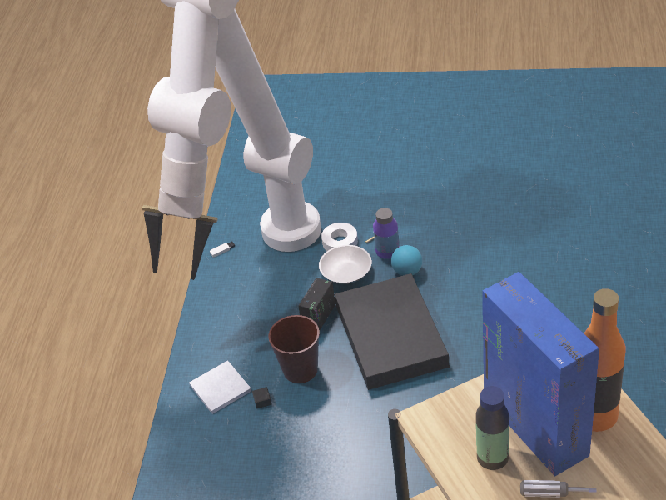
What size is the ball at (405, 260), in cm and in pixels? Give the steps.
True size ≈ 5.4 cm
Edge pixels: (391, 260), (421, 260)
Size in pixels = 421 - 391 = 30 px
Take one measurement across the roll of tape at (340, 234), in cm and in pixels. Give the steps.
True size ≈ 6.6 cm
Edge pixels: (322, 238), (356, 232)
Size in pixels = √((356 - 322)² + (238 - 232)²) = 35 px
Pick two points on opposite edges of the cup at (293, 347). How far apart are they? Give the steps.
True size ≈ 11.2 cm
Edge pixels: (293, 315), (293, 382)
Size in pixels = 382 - 315 = 67 px
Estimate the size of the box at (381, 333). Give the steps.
True size ≈ 14.7 cm
Edge pixels: (351, 345), (430, 315)
Size in pixels = √((430 - 351)² + (345 - 315)²) = 85 px
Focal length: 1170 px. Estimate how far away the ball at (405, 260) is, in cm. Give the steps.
Distance = focal length · true size / size in pixels = 1170 · 5.4 / 30 = 210.6 cm
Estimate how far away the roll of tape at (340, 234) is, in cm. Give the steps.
Distance = focal length · true size / size in pixels = 1170 · 6.6 / 35 = 220.6 cm
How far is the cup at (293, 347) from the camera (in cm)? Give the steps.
Distance = focal length · true size / size in pixels = 1170 · 11.2 / 67 = 195.6 cm
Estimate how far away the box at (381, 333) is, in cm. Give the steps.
Distance = focal length · true size / size in pixels = 1170 · 14.7 / 85 = 202.3 cm
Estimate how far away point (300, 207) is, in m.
2.179
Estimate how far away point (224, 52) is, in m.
1.831
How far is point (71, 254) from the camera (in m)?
3.188
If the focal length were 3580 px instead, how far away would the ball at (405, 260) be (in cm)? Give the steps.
Distance = focal length · true size / size in pixels = 3580 · 5.4 / 30 = 644.4 cm
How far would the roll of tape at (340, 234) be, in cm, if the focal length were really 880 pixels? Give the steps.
Distance = focal length · true size / size in pixels = 880 · 6.6 / 35 = 165.9 cm
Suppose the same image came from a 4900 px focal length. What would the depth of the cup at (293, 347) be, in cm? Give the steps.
Distance = focal length · true size / size in pixels = 4900 · 11.2 / 67 = 819.1 cm
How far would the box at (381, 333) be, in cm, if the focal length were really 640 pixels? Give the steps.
Distance = focal length · true size / size in pixels = 640 · 14.7 / 85 = 110.7 cm
